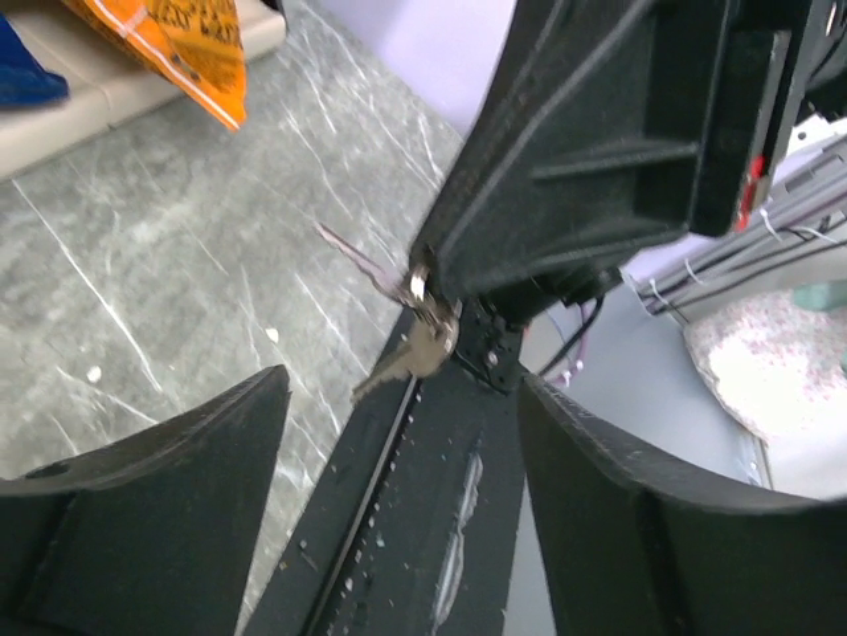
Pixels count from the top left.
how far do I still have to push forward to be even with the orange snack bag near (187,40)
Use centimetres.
Moving straight along its axis, the tool tip reaches the level of the orange snack bag near (187,40) after 27.5 cm.
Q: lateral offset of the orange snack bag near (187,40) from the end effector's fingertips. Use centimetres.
Laterally, the orange snack bag near (187,40) lies away from the gripper tips by 15.2 cm left.
